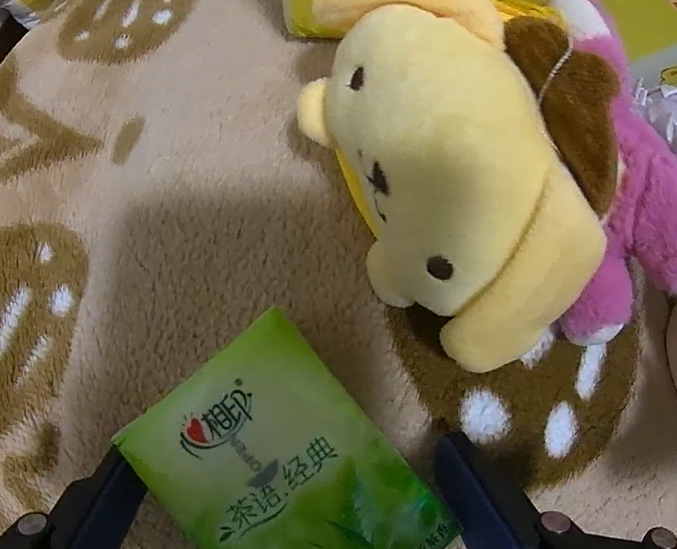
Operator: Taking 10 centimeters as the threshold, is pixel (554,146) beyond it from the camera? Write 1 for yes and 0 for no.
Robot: 0
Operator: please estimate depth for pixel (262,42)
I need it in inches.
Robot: 6.2 inches, roughly.
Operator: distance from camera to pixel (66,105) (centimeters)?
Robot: That's 15.8 centimeters.
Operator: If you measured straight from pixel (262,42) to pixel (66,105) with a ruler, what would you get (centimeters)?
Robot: That's roughly 9.8 centimeters.
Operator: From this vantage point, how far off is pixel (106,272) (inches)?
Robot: Looks like 5.2 inches.
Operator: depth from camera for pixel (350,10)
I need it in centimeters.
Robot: 9.2 centimeters or so.
